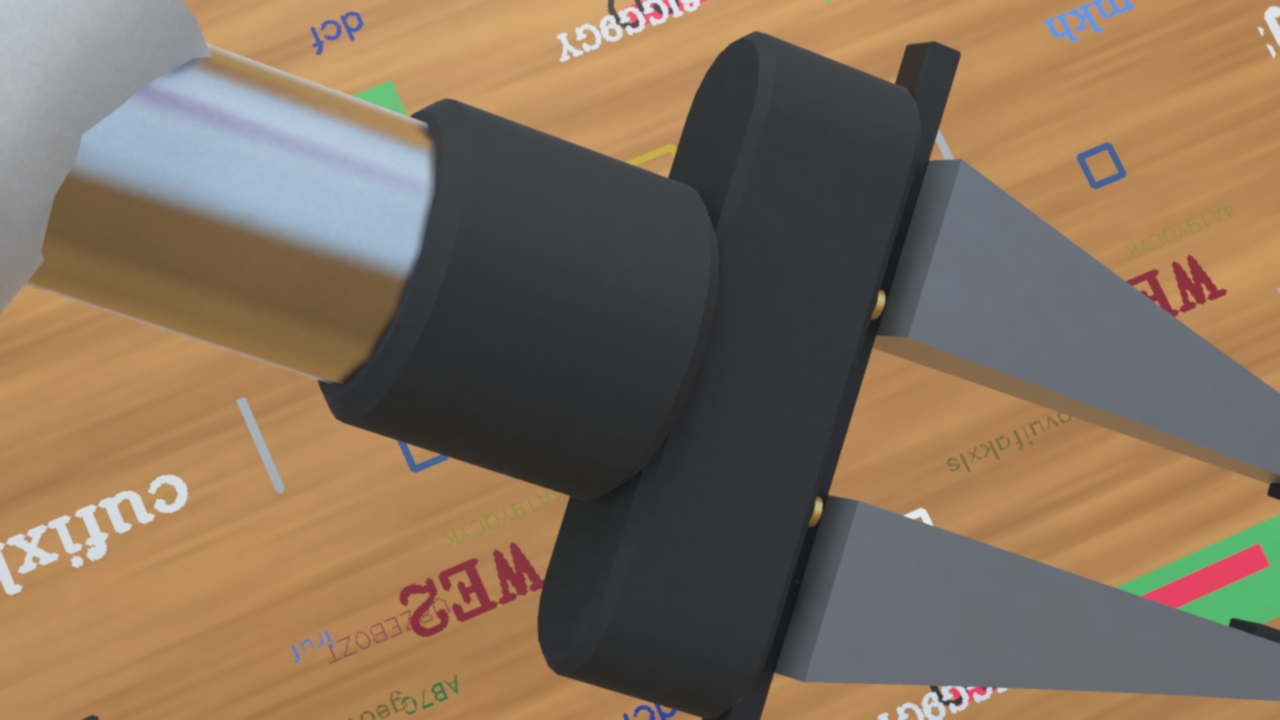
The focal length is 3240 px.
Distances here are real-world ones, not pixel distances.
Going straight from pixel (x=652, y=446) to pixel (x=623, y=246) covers 3.1 centimeters.
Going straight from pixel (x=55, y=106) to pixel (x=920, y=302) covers 14.1 centimeters.
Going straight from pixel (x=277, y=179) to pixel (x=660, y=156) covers 39.2 centimeters.
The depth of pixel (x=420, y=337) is 46.9 centimeters.
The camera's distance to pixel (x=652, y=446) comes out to 48.7 centimeters.
